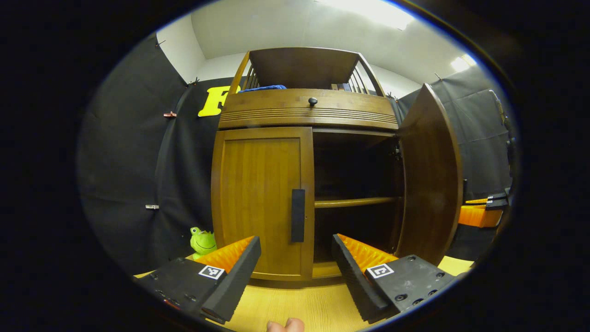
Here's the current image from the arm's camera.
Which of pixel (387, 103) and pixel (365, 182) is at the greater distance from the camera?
pixel (365, 182)
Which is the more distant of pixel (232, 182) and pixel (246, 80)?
pixel (246, 80)
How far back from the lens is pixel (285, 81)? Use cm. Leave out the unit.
78.5
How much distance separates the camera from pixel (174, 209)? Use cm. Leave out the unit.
70.1
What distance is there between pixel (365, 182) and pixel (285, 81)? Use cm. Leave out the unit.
81.7
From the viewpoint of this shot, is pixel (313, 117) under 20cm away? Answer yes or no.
No
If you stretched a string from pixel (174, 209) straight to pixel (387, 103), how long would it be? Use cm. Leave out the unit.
129.5
